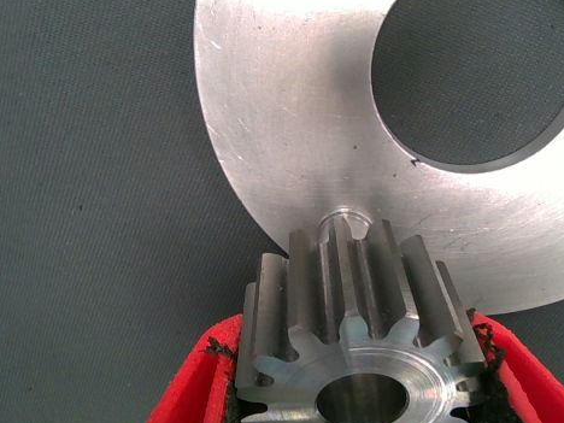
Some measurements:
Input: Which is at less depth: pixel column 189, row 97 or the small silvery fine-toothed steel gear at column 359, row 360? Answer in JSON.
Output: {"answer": "small silvery fine-toothed steel gear at column 359, row 360"}
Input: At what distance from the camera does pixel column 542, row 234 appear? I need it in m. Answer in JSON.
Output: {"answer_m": 0.118}
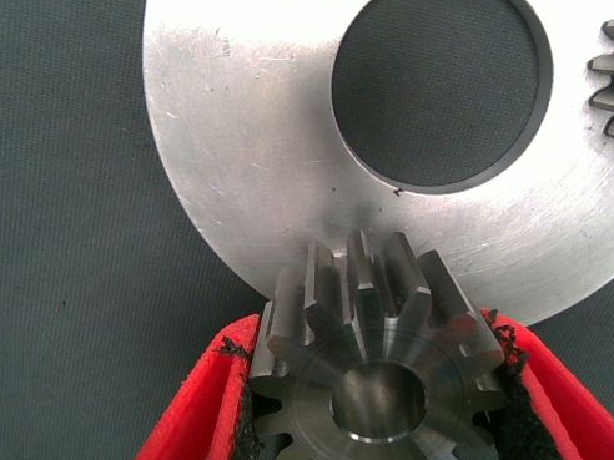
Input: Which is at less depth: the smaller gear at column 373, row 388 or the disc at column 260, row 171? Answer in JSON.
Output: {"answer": "smaller gear"}
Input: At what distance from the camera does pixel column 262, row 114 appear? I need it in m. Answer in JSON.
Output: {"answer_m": 0.110}
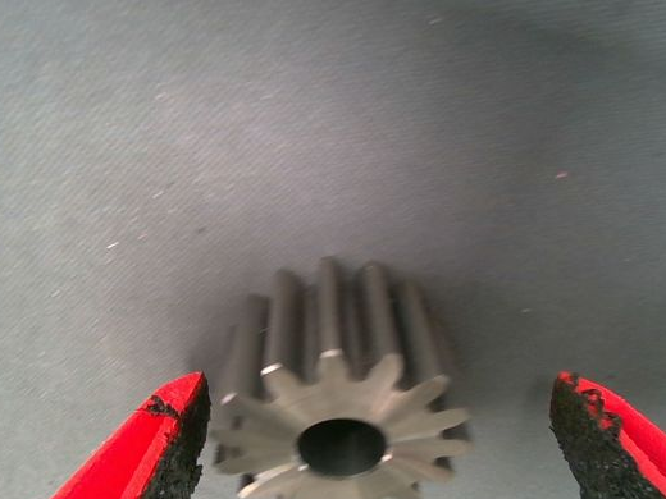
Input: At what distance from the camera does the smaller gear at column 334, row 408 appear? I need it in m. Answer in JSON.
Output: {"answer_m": 0.075}
